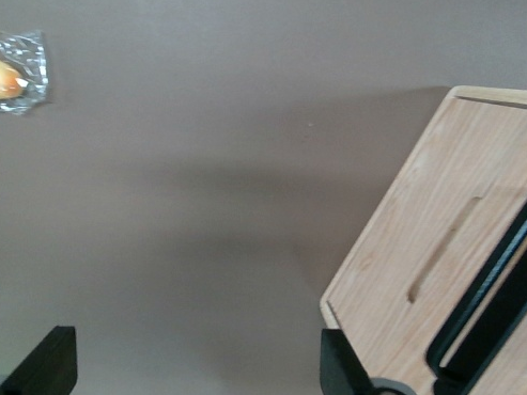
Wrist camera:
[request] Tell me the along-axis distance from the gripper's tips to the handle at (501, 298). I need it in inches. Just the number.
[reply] 5.2
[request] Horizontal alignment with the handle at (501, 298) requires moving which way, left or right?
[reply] right
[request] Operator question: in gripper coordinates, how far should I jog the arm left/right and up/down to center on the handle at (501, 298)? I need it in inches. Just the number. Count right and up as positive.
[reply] [8.5, -2.2]
